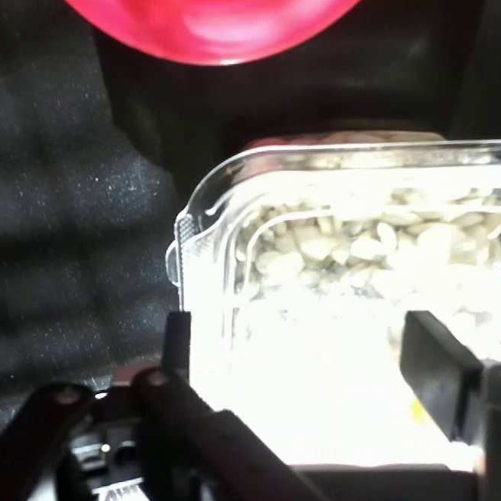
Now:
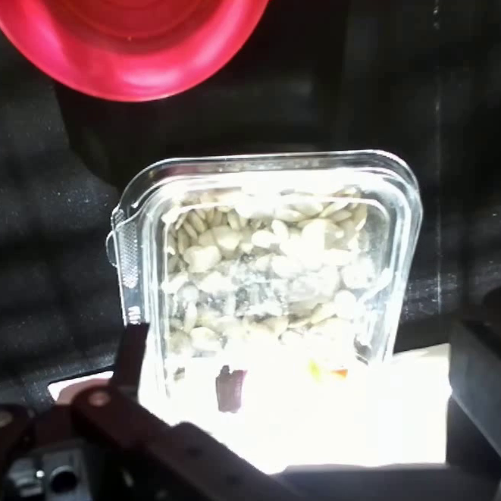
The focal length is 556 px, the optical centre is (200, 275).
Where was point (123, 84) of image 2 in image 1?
[195, 39]
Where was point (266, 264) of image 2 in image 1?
[365, 279]
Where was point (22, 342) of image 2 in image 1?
[48, 352]
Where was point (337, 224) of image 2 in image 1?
[465, 231]
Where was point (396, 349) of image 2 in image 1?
hidden
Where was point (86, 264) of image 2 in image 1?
[128, 265]
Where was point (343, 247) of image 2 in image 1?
[472, 261]
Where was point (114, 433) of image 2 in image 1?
on the gripper
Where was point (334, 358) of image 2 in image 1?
hidden
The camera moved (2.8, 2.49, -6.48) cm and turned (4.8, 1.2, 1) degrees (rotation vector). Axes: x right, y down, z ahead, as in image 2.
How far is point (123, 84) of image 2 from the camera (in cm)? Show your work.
Match in image 1: (195, 39)
Lens distortion: small
Corrected for the turn = (195, 39) rotated by (-4.8, -1.2, -1) degrees = (180, 92)
Disparity in x = 180 - 123 = 57 px
Pixels from centre = 180 - 200 = -20 px
Depth = (focal length * move right - pixels from centre * move ahead) / disparity = (556 * 2.8 - (-20) * (-6.48)) / 57 = (1556.8 - 129.6) / 57 = 1427.2 / 57 = 25.0 cm
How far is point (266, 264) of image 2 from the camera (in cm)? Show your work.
Match in image 1: (365, 279)
Lens distortion: small
Corrected for the turn = (365, 279) rotated by (-4.8, -1.2, -1) degrees = (353, 323)
Disparity in x = 353 - 266 = 87 px
Pixels from centre = 353 - 200 = 153 px
Depth = (focal length * move right - pixels from centre * move ahead) / disparity = (556 * 2.8 - 153 * (-6.48)) / 87 = (1556.8 - (-991.44)) / 87 = 2548.24 / 87 = 29.3 cm
